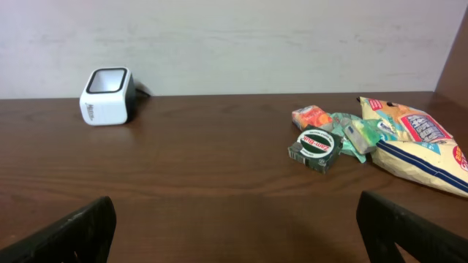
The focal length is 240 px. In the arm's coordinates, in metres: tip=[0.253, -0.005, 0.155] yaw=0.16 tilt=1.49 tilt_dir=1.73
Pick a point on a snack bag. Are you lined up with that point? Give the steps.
Snack bag: pixel (420, 149)
Spot straight below the gripper: below the image
Gap right in the image ≈ 0.252 m
Gap up in the image ≈ 0.202 m
Image right, in the arm's axes = (cos(yaw), sin(yaw)) = (cos(0.16), sin(0.16)) = (0.987, 0.159)
Image up, in the arm's axes = (-sin(yaw), cos(yaw)) = (-0.159, 0.987)
Move = gap right * image right + gap up * image up = 0.252 * (0.987, 0.159) + 0.202 * (-0.159, 0.987) = (0.217, 0.239) m
Target = tip + move = (0.253, -0.005) + (0.217, 0.239) = (0.470, 0.234) m
Length of the move = sqrt(0.217^2 + 0.239^2) = 0.323 m
Lined up (within 0.02 m)? 0.323 >= 0.02, so no
